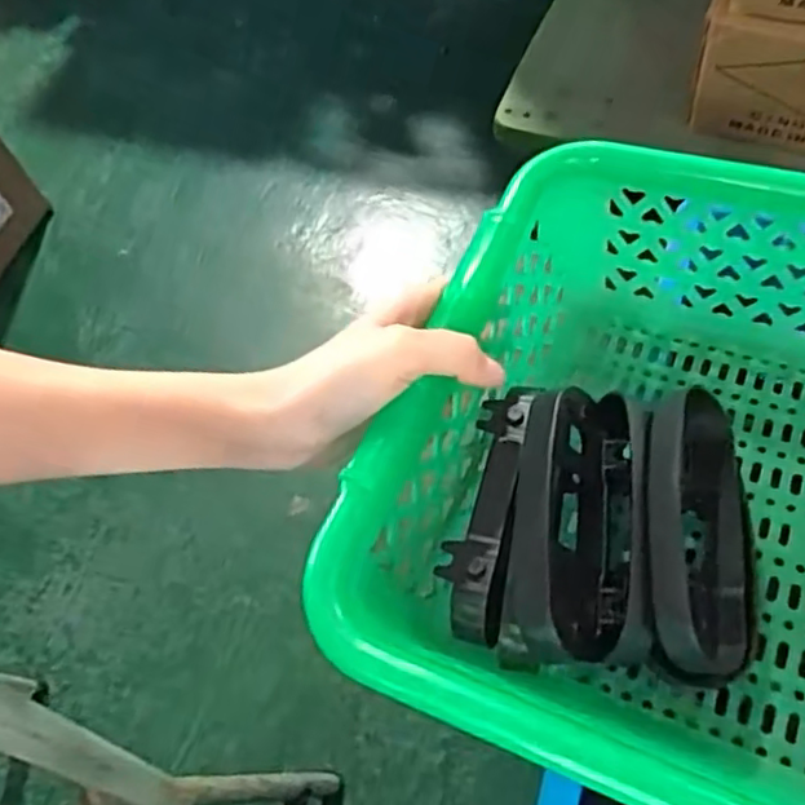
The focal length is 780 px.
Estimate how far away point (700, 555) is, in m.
0.30
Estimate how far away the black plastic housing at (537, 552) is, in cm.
32.9
